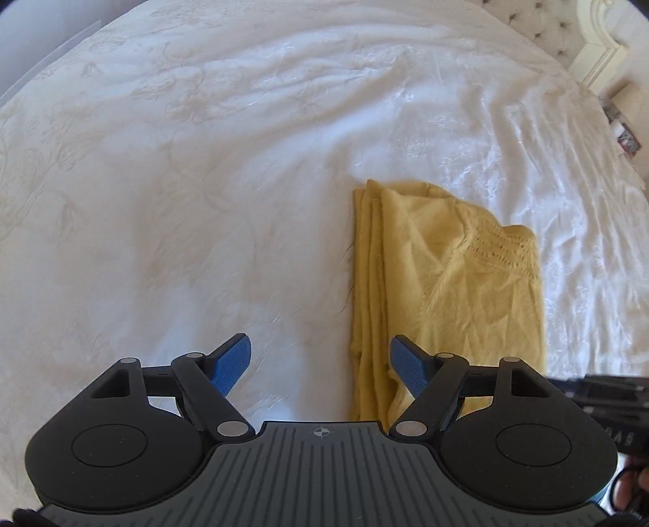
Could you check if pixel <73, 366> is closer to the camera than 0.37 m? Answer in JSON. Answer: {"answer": true}
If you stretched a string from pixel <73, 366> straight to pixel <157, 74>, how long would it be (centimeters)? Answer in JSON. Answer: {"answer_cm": 36.7}
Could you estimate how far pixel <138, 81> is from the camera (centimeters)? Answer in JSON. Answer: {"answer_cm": 28.8}
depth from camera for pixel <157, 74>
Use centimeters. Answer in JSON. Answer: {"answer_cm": 30.2}
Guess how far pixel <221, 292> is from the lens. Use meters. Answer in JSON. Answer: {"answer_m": 0.227}
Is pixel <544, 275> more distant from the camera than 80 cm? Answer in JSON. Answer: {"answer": false}
